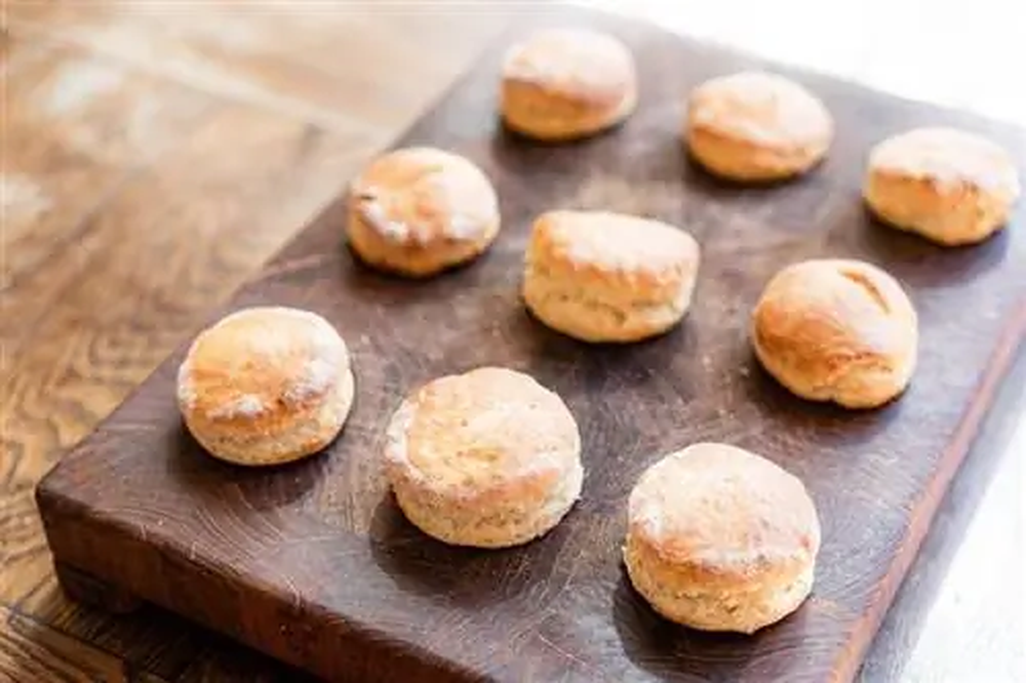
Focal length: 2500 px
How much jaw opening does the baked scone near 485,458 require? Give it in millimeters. 64
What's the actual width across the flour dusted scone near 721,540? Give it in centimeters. 6.3
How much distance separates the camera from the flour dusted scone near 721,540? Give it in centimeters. 78.2
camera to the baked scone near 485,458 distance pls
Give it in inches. 31.9
